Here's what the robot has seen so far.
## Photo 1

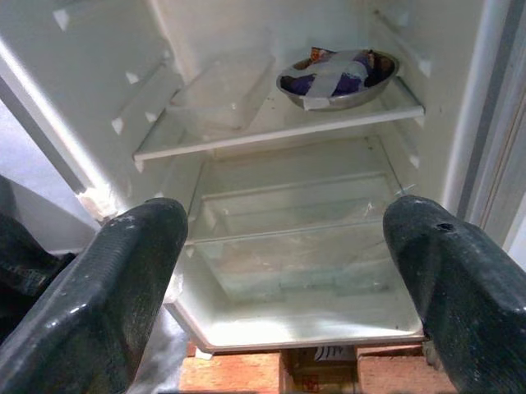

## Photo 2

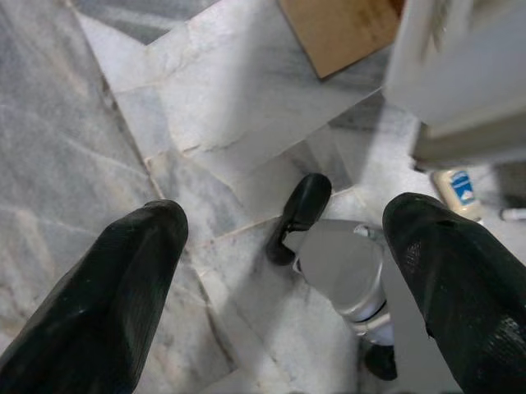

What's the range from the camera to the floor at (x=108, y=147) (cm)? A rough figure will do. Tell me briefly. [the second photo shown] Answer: Around 64 cm.
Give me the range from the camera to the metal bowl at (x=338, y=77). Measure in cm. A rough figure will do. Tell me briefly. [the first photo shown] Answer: About 43 cm from the camera.
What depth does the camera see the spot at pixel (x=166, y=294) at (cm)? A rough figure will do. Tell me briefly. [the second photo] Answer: The depth is 9 cm.
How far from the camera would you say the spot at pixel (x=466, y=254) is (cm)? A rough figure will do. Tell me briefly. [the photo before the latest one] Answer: Roughly 7 cm from the viewpoint.
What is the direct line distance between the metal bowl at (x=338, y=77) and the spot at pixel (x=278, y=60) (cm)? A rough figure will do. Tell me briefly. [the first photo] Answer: That's roughly 21 cm.
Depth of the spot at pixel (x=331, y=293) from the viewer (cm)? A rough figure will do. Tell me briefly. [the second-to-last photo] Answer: That's 67 cm.
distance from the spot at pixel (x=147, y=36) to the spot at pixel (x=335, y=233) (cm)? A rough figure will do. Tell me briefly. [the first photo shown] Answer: Roughly 44 cm in a straight line.
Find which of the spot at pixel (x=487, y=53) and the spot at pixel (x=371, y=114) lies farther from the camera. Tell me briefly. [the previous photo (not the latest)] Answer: Probably the spot at pixel (x=371, y=114).
